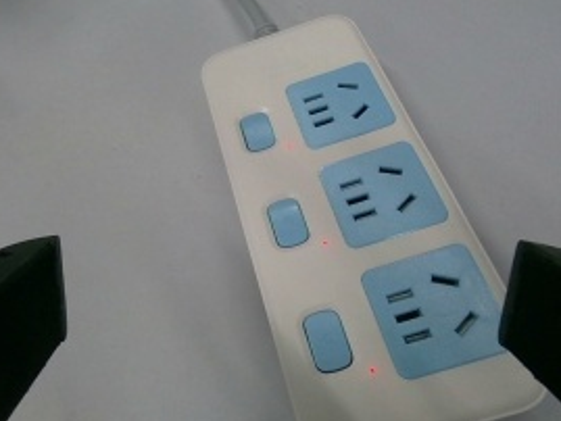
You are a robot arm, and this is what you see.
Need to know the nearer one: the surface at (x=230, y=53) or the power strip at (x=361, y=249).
The power strip at (x=361, y=249).
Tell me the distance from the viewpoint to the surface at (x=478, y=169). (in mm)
187 mm.
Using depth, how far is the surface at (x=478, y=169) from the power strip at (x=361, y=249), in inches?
2.8 in.
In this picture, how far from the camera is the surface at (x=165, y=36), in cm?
25.1 cm.
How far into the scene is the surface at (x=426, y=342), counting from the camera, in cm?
13.1 cm.
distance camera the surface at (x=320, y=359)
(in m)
0.133 m.
